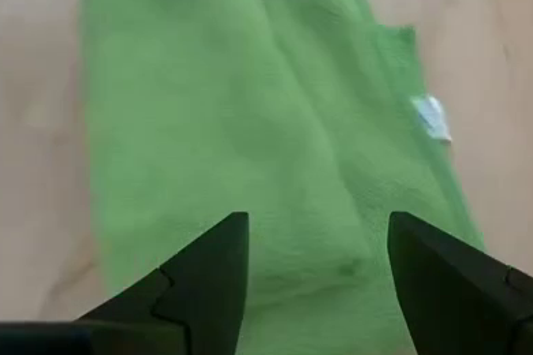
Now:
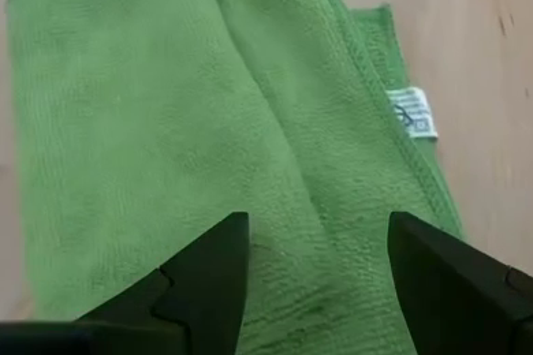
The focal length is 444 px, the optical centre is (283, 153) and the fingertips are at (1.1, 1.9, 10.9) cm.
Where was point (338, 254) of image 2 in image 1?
[365, 228]
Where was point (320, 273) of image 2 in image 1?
[350, 242]
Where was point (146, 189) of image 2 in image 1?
[204, 160]
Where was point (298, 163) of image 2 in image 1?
[333, 151]
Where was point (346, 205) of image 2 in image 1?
[374, 187]
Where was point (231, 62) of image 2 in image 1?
[277, 62]
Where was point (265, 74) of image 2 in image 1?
[306, 75]
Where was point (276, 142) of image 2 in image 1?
[314, 133]
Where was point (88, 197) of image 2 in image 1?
[150, 168]
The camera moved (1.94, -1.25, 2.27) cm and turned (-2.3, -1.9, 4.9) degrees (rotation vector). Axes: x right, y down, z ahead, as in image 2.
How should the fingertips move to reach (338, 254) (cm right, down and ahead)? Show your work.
Match in image 1: (365, 228)
Lens distortion: small
Without the rotation = (365, 228) rotated by (2.3, 1.9, -4.9) degrees = (385, 202)
Parallax in y = 202 − 254 = -52 px
Pixels from centre = 202 − 153 = 49 px
Depth = (focal length × move down − pixels from centre × move ahead) / parallax = (444 × (-1.25) − 49 × 2.27) / (-52) = (-555 − 111.23) / (-52) = -666.23 / (-52) = 12.8 cm
Right of the camera = (x − centre x) × depth / focal length = (338 − 283) × 12.8 / 444 = 1.6 cm
Down from the camera = (y − centre y) × depth / focal length = (254 − 153) × 12.8 / 444 = 2.9 cm
From the fingertips = (right, down, depth) − fingertips = (1.6, 2.9, 12.8) − (1.1, 1.9, 10.9) = (0.5, 1.0, 1.9) cm
Would the fingertips close on that exact spot? maybe
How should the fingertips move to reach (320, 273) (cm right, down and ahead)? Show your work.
Match in image 1: (350, 242)
Lens distortion: small
Without the rotation = (350, 242) rotated by (2.3, 1.9, -4.9) degrees = (371, 217)
Parallax in y = 217 − 273 = -56 px
Pixels from centre = 217 − 153 = 64 px
Depth = (focal length × move down − pixels from centre × move ahead) / parallax = (444 × (-1.25) − 64 × 2.27) / (-56) = (-555 − 145.28) / (-56) = -700.28 / (-56) = 12.5 cm
Right of the camera = (x − centre x) × depth / focal length = (320 − 283) × 12.5 / 444 = 1.0 cm
Down from the camera = (y − centre y) × depth / focal length = (273 − 153) × 12.5 / 444 = 3.4 cm
From the fingertips = (right, down, depth) − fingertips = (1.0, 3.4, 12.5) − (1.1, 1.9, 10.9) = (-0.1, 1.5, 1.6) cm
Would the fingertips close on that exact spot? no
